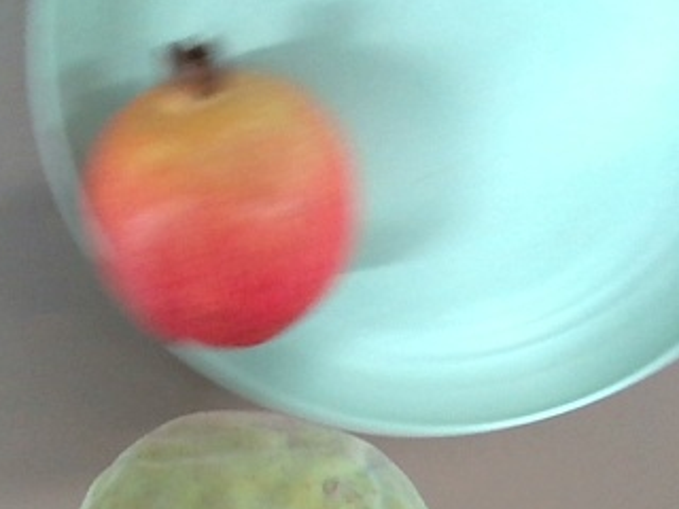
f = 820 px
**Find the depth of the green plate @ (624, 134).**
25.8 centimeters

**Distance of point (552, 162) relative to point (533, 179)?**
0.8 centimeters

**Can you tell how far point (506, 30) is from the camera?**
24.8 centimeters

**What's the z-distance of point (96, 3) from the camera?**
24.3 centimeters

